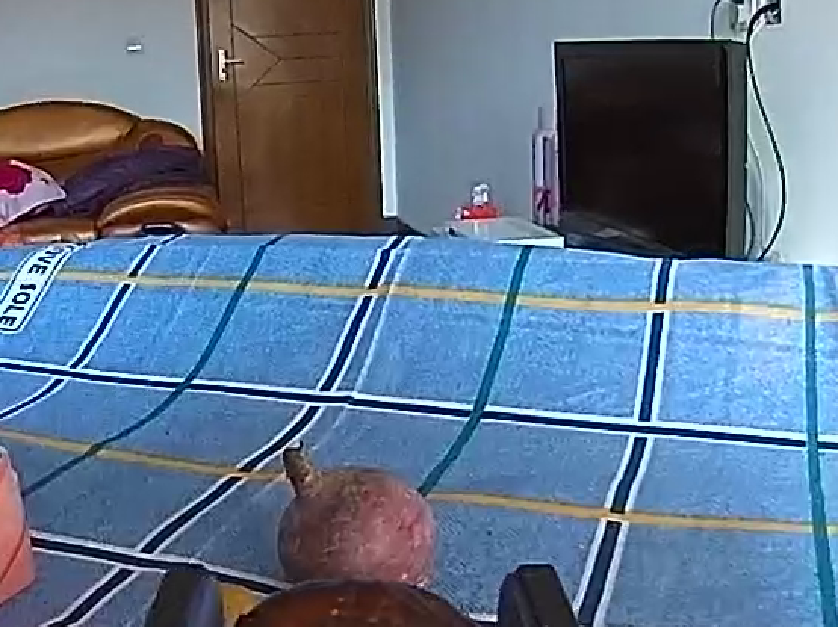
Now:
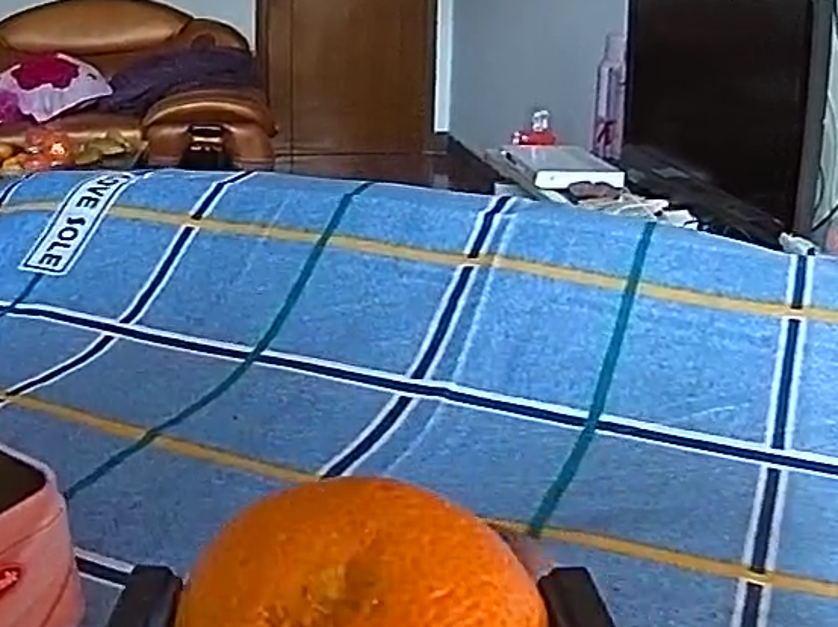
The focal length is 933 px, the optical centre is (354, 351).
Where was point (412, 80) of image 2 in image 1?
[357, 167]
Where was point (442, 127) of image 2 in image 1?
[390, 212]
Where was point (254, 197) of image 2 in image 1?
[183, 254]
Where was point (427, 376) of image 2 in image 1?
[333, 388]
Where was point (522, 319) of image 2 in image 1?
[416, 335]
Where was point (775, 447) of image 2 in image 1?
[642, 420]
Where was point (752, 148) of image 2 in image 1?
[684, 201]
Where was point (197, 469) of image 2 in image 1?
[134, 470]
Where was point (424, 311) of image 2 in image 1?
[331, 336]
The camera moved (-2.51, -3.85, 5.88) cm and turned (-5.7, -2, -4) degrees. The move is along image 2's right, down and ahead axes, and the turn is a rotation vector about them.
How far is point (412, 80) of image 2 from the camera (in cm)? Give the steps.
In image 1: (357, 167)
Lens distortion: too large to triangulate
Depth by eye ≈ 447.8 cm
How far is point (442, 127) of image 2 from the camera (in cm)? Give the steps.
In image 1: (390, 212)
Lens distortion: small
With the camera's turn undone = (390, 212) rotated by (5.7, 2, 4) degrees = (437, 119)
Disparity in y = 119 - 127 = -8 px, too small to triangulate
Depth by eye ≈ 458.7 cm
